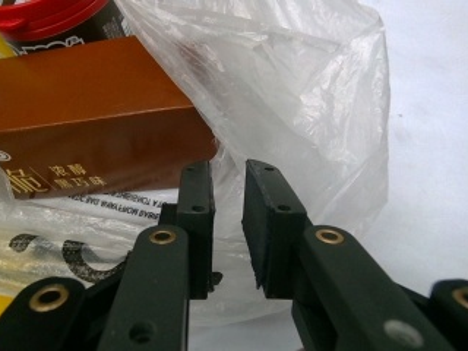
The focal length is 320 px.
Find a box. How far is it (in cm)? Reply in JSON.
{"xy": [87, 125], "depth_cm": 11.9}
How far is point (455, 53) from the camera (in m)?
0.168
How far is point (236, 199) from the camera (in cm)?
12.3
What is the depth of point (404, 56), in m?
0.173
